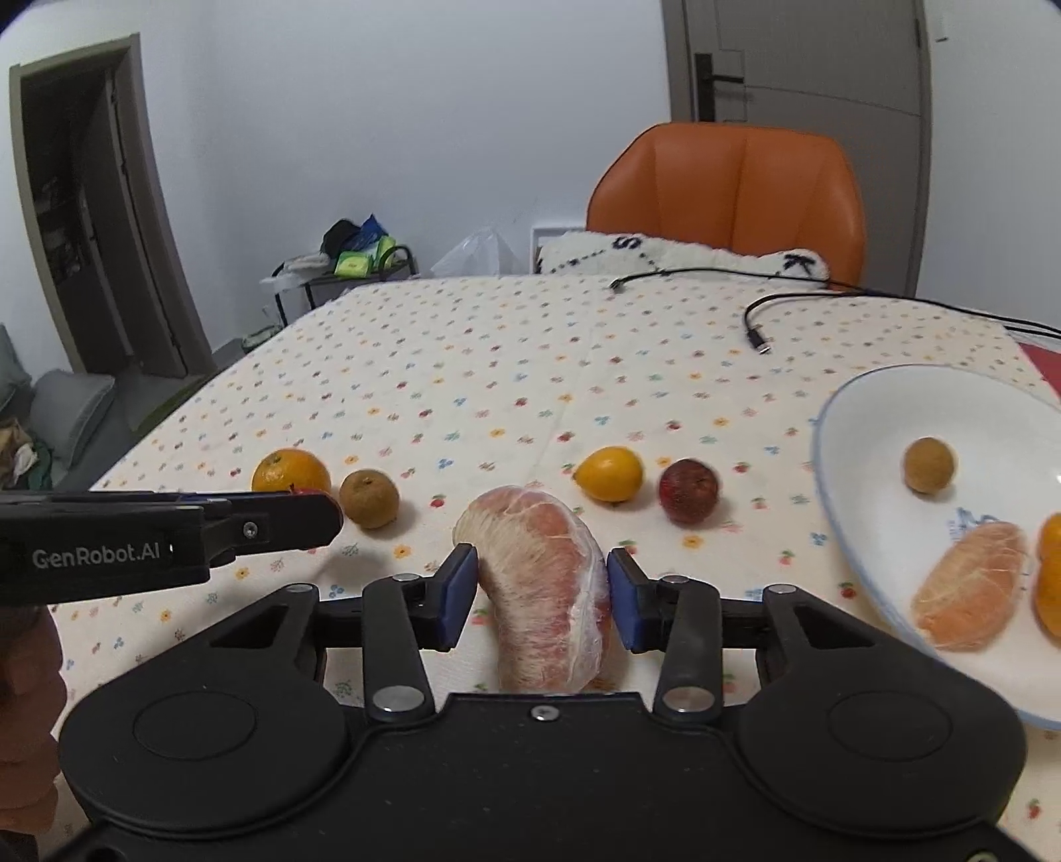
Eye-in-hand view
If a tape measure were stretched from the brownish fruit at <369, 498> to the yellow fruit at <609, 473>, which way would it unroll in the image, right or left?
Right
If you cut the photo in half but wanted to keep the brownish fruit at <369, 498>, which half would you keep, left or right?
Left
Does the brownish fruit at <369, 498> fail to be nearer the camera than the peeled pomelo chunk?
Yes
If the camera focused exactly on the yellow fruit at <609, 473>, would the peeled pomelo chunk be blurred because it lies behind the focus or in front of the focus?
In front of the focus
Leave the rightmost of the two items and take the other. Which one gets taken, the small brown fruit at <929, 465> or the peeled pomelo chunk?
The peeled pomelo chunk
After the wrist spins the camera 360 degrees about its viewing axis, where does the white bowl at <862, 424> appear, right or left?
Right
